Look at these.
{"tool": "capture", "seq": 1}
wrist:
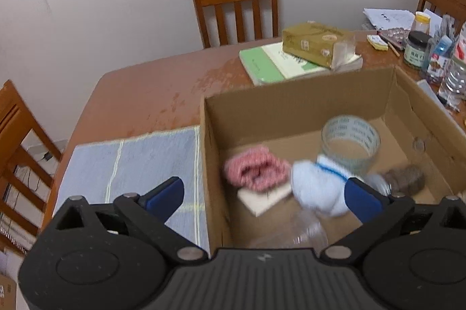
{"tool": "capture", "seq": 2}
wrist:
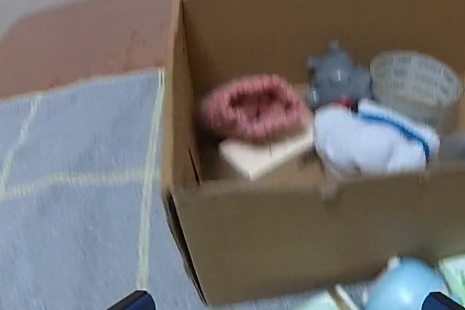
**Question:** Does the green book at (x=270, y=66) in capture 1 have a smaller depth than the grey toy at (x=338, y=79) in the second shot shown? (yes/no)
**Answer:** no

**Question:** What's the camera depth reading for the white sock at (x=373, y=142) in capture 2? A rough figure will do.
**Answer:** about 11 inches

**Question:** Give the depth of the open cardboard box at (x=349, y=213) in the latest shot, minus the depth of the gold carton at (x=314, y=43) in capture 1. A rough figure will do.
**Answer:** -12 inches

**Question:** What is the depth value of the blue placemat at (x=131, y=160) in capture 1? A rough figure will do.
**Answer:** about 15 inches

